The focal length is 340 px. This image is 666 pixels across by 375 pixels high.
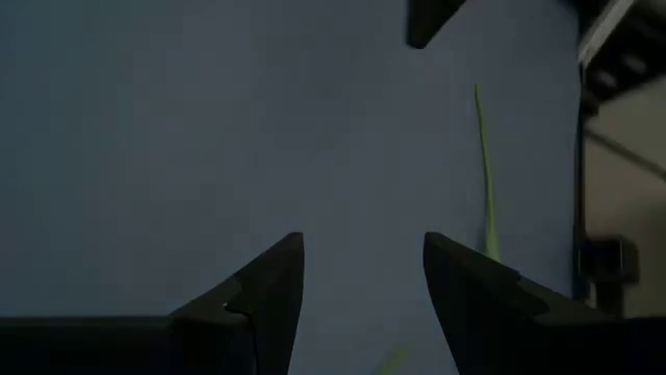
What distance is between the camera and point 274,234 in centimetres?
29.4

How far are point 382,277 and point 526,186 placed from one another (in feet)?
0.728

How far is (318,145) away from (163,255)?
168 millimetres

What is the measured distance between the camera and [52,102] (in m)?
0.271

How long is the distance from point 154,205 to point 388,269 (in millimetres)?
211

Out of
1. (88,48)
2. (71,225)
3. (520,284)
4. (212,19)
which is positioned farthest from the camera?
(212,19)

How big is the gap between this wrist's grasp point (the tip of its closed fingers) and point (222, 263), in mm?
199

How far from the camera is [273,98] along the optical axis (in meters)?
0.333

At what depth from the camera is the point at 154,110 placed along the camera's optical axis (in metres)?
0.294

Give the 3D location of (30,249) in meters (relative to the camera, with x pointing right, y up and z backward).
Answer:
(-0.218, -0.042, -0.239)

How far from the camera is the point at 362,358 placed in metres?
0.286

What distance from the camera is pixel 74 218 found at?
25.2 centimetres

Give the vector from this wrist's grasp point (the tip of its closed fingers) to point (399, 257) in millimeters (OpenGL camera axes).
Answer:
(51, -45, -214)

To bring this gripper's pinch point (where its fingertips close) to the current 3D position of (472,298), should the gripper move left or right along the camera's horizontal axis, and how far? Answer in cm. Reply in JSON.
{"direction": "right", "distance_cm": 2.0}

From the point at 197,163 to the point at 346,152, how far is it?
140 millimetres

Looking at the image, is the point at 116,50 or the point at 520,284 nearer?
the point at 520,284

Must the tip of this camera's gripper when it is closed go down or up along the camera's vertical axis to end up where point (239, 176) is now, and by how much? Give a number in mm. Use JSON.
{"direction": "up", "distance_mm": 32}

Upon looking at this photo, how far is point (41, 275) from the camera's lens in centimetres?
23.7

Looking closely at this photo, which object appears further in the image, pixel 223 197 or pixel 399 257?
pixel 399 257

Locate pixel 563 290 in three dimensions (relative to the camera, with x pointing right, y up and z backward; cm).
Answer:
(25.6, -11.1, -37.4)

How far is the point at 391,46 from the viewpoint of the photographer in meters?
0.400

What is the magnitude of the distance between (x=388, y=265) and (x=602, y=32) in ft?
1.595

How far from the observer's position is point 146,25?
0.315 metres

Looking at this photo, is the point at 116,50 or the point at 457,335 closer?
the point at 457,335

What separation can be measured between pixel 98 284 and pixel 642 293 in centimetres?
56.1

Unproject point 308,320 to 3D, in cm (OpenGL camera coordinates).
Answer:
(-2.2, -10.9, -28.2)

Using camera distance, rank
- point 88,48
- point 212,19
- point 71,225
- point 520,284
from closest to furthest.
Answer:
point 520,284, point 71,225, point 88,48, point 212,19
